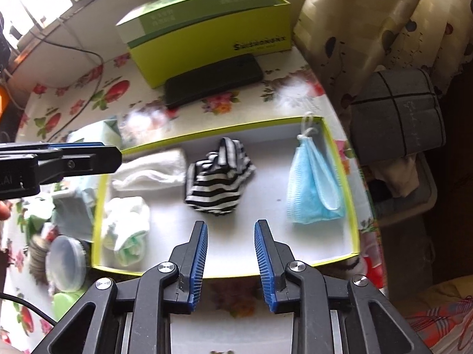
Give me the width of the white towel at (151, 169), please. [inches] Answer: I'd estimate 1.7 in.
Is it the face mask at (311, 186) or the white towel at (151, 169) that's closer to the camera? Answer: I'd say the face mask.
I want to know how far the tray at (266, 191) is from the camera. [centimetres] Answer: It's 22.4 cm away.
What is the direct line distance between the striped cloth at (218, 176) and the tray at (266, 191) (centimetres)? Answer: It comes to 5.9 cm.
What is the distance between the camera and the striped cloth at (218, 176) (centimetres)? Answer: Approximately 19.8 cm.
